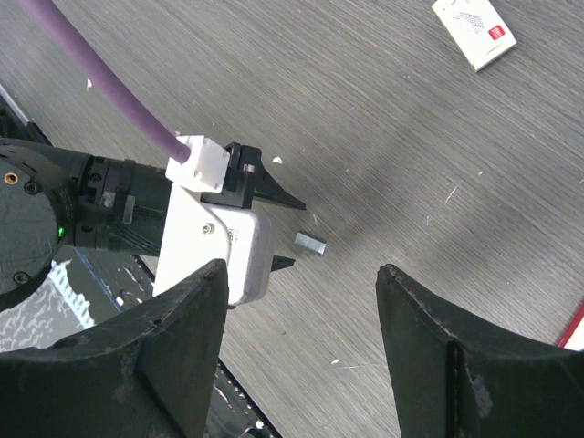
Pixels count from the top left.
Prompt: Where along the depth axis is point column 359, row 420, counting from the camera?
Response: Roughly 0.329 metres.

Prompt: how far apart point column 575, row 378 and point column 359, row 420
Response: I'd say 0.325 metres.

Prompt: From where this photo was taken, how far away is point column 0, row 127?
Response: Maybe 0.530 metres.

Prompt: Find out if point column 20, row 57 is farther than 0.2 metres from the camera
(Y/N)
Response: Y

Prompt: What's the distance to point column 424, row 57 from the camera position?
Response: 0.297 metres from the camera.

